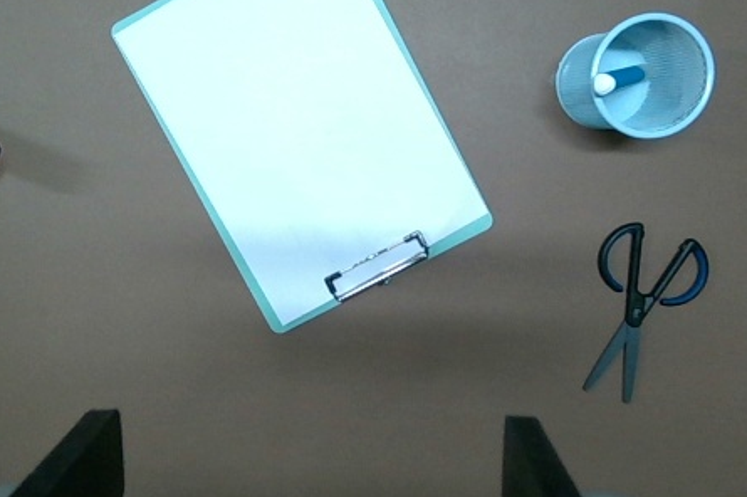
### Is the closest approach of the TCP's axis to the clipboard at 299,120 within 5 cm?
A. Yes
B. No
B.

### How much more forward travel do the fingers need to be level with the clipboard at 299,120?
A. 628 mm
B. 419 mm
B.

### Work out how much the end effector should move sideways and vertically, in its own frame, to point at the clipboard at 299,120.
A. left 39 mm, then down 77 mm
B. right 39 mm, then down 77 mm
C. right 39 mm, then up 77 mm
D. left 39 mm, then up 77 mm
D.

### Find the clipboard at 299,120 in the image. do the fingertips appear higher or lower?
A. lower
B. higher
A.

